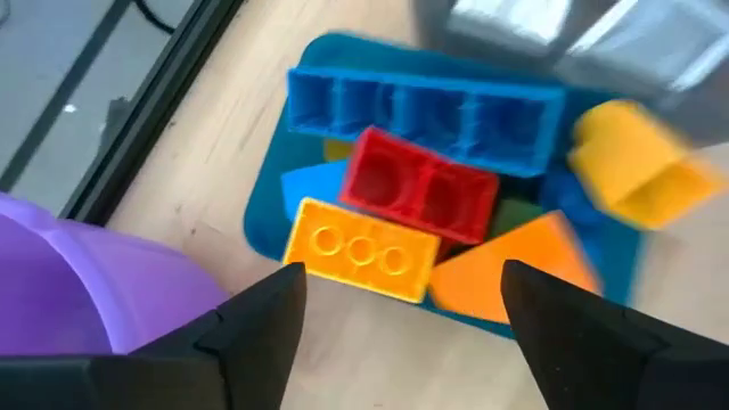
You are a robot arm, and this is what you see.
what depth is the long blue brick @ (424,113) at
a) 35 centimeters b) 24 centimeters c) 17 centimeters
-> c
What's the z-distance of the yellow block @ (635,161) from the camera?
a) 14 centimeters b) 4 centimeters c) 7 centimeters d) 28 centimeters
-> a
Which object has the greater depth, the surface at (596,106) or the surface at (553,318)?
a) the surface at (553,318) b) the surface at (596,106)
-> b
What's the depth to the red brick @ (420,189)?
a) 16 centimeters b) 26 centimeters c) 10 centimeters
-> a
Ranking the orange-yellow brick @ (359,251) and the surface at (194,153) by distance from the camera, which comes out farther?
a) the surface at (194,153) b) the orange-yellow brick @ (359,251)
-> a
